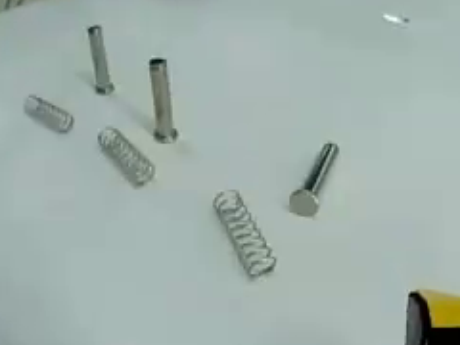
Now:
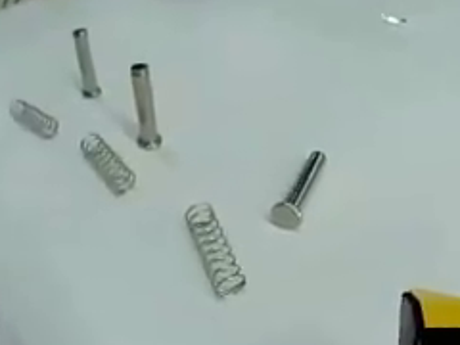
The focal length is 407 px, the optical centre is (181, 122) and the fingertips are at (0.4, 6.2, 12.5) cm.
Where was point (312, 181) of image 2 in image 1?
[326, 171]
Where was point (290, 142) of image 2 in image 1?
[303, 135]
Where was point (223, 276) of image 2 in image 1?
[255, 259]
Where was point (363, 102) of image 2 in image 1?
[369, 98]
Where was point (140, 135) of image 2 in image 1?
[157, 129]
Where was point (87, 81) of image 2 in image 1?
[100, 77]
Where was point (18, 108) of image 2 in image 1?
[32, 104]
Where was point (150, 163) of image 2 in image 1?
[168, 156]
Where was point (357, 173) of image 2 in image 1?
[366, 166]
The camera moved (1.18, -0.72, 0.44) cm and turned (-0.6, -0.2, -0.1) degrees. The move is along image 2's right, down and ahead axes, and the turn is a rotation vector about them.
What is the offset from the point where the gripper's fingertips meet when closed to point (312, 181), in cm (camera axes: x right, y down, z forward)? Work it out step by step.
Same point in image 1: (326, 171)
Lens distortion: too large to triangulate
Depth ≈ 23.1 cm
Right of the camera ≈ 7.8 cm
Down from the camera ≈ 3.5 cm
Offset = (right, down, depth) - fingertips = (7.8, 3.5, 23.1) - (0.4, 6.2, 12.5) = (7.4, -2.7, 10.6) cm
Is that point where the fingertips would close? no
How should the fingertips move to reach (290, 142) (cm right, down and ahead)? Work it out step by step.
Same point in image 1: (303, 135)
Lens distortion: too large to triangulate
Depth ≈ 27.3 cm
Right of the camera ≈ 7.5 cm
Down from the camera ≈ 1.4 cm
Offset = (right, down, depth) - fingertips = (7.5, 1.4, 27.3) - (0.4, 6.2, 12.5) = (7.1, -4.8, 14.8) cm
Is that point where the fingertips would close? no
